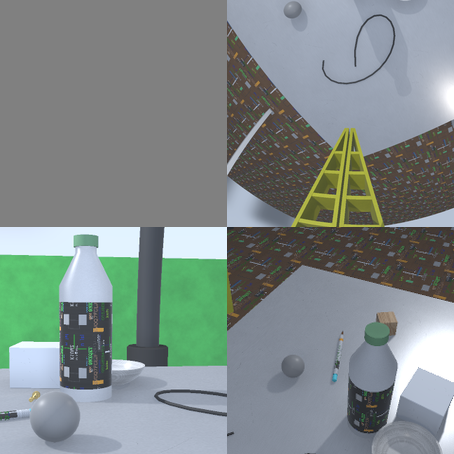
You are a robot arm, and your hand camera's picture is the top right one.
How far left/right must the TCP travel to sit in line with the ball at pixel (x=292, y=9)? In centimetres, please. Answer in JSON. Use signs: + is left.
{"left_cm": 14.6}
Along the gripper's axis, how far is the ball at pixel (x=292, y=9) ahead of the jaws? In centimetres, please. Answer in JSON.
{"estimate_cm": 25.7}
